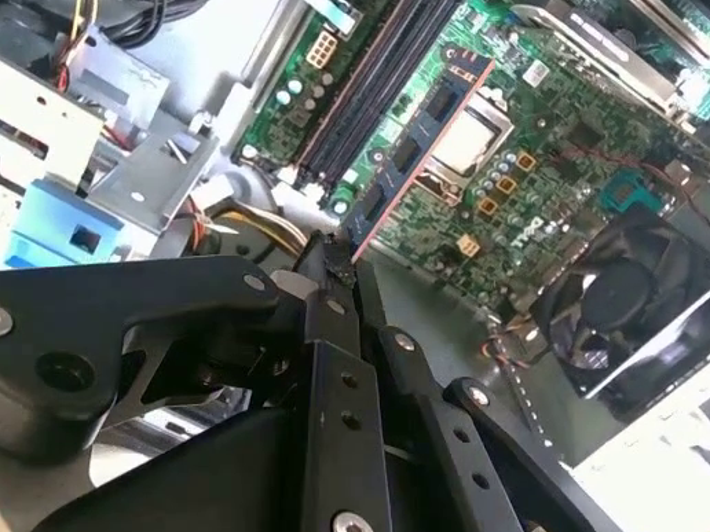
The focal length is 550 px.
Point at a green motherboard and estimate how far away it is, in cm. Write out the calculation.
Position in the image: (549, 154)
Endpoints: (450, 18), (671, 206)
Size in the image = √((671 − 450)² + (206 − 18)²) = 290 px
Actual size ≈ 18.0 cm
Distance from the camera = focal length × actual size / size in the image = 550 × 18.0 / 290 = 34.1 cm
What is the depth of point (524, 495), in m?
0.10
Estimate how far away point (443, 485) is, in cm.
7.9
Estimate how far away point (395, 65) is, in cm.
32.6
